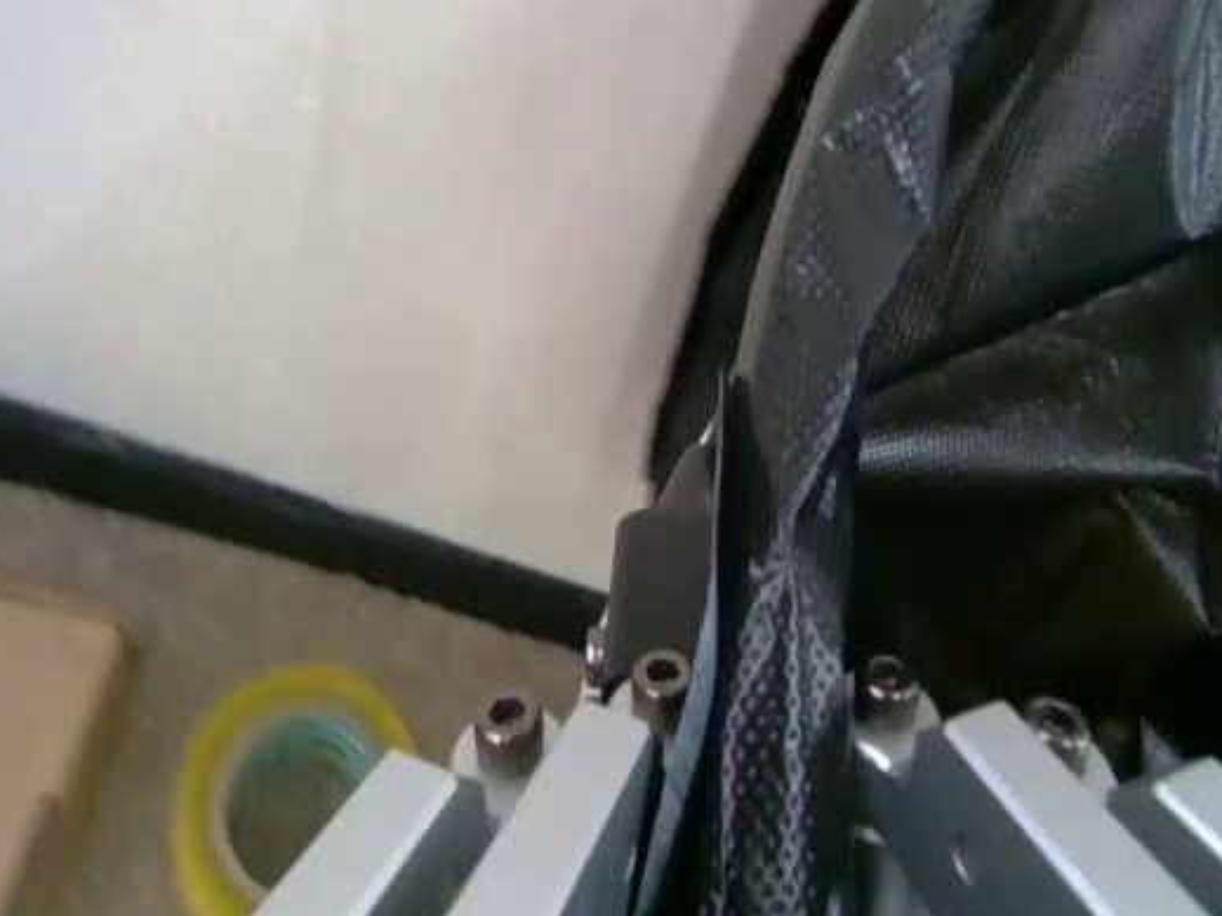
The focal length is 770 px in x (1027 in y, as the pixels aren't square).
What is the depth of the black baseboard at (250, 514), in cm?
44.5
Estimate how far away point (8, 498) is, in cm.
42.9
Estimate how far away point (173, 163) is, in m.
0.336
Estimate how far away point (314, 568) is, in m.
0.490
